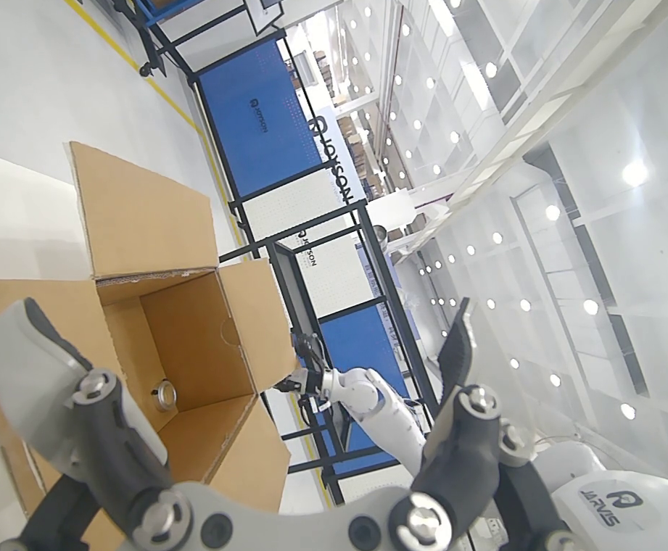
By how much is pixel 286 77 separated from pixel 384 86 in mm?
2831

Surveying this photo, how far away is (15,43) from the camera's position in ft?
4.057

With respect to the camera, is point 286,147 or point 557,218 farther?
point 557,218

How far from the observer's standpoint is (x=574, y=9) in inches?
145.58

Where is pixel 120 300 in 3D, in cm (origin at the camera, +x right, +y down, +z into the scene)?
(-32.8, 3.8, 49.8)

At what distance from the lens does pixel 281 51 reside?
3369 millimetres

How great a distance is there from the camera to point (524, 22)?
4.183 m

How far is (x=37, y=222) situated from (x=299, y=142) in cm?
317.5

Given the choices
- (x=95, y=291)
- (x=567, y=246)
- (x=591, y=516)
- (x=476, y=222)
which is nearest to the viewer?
(x=95, y=291)

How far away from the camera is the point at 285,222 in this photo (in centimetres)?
333.1

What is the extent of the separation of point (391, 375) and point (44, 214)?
316.5 centimetres

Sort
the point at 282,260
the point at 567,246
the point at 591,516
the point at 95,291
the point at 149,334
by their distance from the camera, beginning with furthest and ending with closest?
the point at 567,246 > the point at 282,260 > the point at 149,334 > the point at 591,516 > the point at 95,291

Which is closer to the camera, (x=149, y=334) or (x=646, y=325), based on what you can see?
(x=149, y=334)

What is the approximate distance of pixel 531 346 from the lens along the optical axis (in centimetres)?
588.7

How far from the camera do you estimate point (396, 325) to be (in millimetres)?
1251

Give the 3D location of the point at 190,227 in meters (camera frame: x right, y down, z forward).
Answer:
(-0.203, -0.069, 0.475)

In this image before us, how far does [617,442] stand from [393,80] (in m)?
6.175

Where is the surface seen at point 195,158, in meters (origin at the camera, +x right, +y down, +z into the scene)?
(-1.196, -1.020, 2.910)

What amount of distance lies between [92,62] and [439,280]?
5.714 metres

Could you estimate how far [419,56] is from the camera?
16.928ft

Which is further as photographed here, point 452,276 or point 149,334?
point 452,276

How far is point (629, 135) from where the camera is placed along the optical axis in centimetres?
404.5

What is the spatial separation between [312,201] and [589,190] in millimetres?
3634
